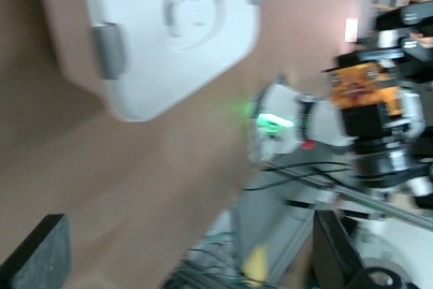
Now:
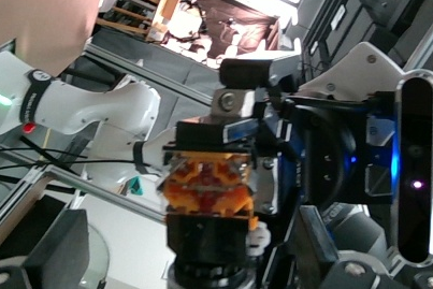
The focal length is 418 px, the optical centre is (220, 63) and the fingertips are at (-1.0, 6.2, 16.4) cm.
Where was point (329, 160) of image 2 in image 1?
out of view
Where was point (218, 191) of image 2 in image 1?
[359, 91]
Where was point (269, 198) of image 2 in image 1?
out of view
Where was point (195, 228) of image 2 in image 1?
[349, 115]
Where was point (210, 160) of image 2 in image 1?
[350, 72]
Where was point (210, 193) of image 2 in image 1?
[354, 93]
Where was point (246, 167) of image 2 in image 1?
[378, 74]
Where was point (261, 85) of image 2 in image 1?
[398, 25]
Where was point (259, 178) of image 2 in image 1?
[422, 97]
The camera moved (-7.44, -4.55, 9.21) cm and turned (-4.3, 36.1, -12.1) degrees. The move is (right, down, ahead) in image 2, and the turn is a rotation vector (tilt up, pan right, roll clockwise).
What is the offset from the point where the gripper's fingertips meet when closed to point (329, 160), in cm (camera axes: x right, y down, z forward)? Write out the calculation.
Match in image 1: out of view, so can't triangulate
Depth ≈ 24.7 cm
Right of the camera = (x − centre x) × depth / focal length = (329 − 220) × 24.7 / 418 = 6.4 cm
Down from the camera = (y − centre y) × depth / focal length = (160 − 63) × 24.7 / 418 = 5.7 cm
Offset = (right, down, depth) − fingertips = (6.4, 5.7, 24.7) − (-1.0, 6.2, 16.4) = (7.4, -0.5, 8.3) cm
Would the fingertips close on that exact spot? no
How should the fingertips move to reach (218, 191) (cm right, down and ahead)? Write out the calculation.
Match in image 1: (359, 91)
Lens distortion: small
Without the rotation = (359, 91) rotated by (4.3, -36.1, 12.1) degrees = (83, 59)
Disparity in x = 83 − 218 = -135 px
Pixels from centre = 83 − 220 = -137 px
Depth = (focal length × move right − pixels from centre × move ahead) / disparity = (418 × (-7.44) − (-137) × 9.21) / (-135) = (-3109.92 − (-1261.77)) / (-135) = -1848.15 / (-135) = 13.7 cm
Right of the camera = (x − centre x) × depth / focal length = (218 − 220) × 13.7 / 418 = -0.1 cm
Down from the camera = (y − centre y) × depth / focal length = (191 − 63) × 13.7 / 418 = 4.2 cm
Offset = (right, down, depth) − fingertips = (-0.1, 4.2, 13.7) − (-1.0, 6.2, 16.4) = (0.9, -2.0, -2.7) cm
Would the fingertips close on that exact spot? no
